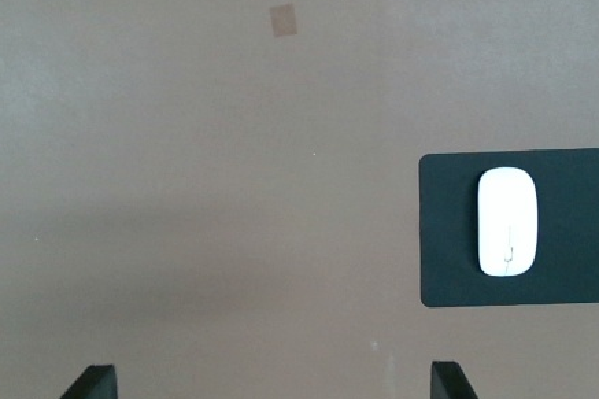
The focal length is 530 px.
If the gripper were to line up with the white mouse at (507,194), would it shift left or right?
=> right
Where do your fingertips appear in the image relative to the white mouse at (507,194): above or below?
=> below
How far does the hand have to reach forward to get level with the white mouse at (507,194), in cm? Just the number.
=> 37.3
